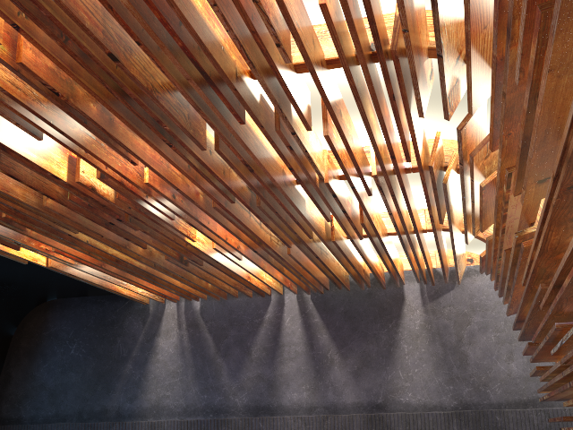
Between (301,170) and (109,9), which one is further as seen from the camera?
(301,170)

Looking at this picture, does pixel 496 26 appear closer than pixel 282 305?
Yes

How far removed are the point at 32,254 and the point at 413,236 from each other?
10.0 ft

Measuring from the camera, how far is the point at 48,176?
4.25 m

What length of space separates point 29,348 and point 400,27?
23.0ft

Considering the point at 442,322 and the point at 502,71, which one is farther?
the point at 442,322

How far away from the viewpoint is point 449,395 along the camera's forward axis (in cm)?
770

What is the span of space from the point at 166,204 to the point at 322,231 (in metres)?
1.46

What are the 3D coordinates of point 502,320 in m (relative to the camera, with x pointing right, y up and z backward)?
(2.06, -0.99, -7.76)

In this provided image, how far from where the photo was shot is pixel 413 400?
7.76 m

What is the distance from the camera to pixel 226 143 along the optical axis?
12.6ft

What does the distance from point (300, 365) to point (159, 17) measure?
5901 mm

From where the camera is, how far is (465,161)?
4126mm

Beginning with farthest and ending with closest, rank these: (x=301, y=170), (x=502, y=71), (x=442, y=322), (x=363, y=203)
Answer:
(x=442, y=322)
(x=363, y=203)
(x=301, y=170)
(x=502, y=71)

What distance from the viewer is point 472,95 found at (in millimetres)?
3165

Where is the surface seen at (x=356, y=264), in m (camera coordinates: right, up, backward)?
(0.62, -0.43, -7.07)

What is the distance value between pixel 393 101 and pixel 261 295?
4952 millimetres

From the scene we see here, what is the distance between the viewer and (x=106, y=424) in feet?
27.4

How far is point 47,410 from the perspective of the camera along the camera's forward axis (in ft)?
28.1

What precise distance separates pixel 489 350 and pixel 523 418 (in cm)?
65

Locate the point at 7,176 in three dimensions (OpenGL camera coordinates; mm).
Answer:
(-1621, 219, -4484)

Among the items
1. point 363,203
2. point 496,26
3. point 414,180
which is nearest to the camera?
point 496,26

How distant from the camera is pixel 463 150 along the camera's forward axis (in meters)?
3.94
